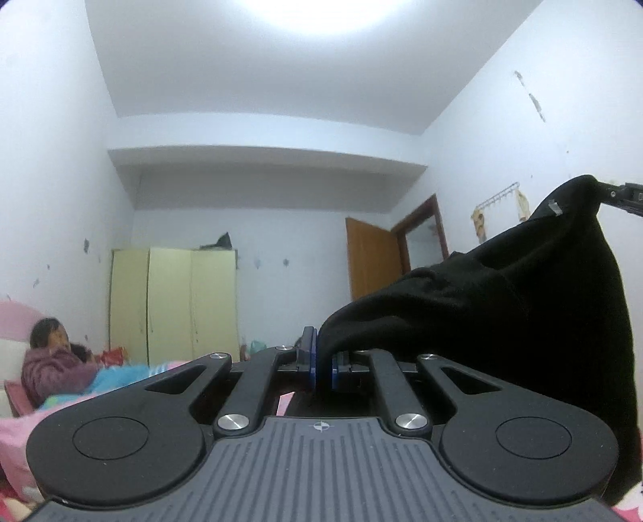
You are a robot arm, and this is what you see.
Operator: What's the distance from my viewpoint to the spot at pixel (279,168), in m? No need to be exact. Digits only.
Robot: 2.97
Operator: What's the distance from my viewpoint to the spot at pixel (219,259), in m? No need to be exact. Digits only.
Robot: 2.25
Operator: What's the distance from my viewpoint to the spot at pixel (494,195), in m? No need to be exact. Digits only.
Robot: 1.74
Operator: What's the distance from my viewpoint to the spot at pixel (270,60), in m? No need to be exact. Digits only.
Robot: 1.66
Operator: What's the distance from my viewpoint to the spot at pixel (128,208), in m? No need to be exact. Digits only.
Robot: 2.38
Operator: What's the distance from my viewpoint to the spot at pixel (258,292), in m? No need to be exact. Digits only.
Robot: 2.67
